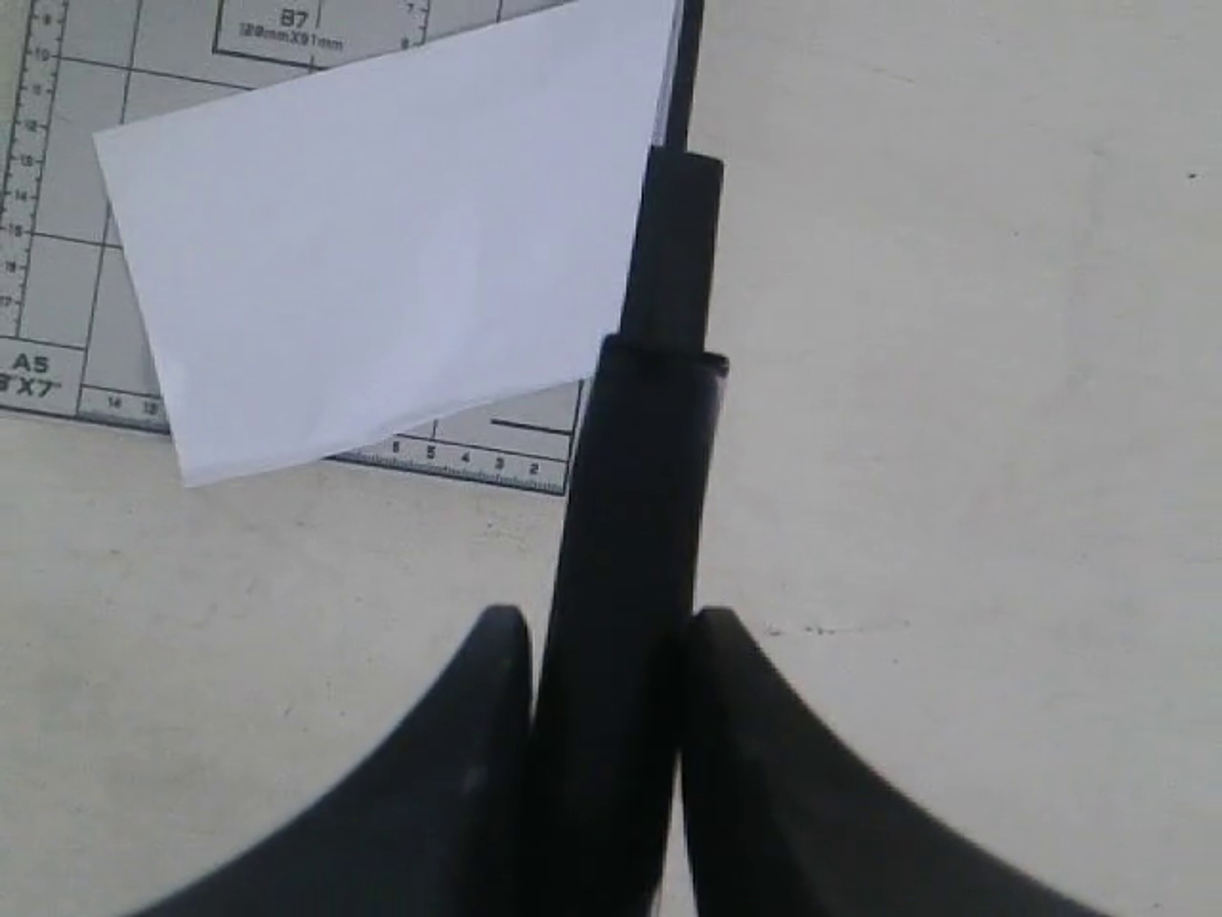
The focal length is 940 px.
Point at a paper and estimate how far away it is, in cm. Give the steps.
Position in the image: (379, 247)
Edge pixels: (378, 58), (473, 404)
Size in the image = sqrt((473 - 378)^2 + (404 - 58)^2) = 359 px
True size ≈ 10.4 cm
Distance = focal length * true size / size in the image = 940 * 10.4 / 359 = 27.2 cm
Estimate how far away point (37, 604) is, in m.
0.313
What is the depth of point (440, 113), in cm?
27.5
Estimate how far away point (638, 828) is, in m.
0.106
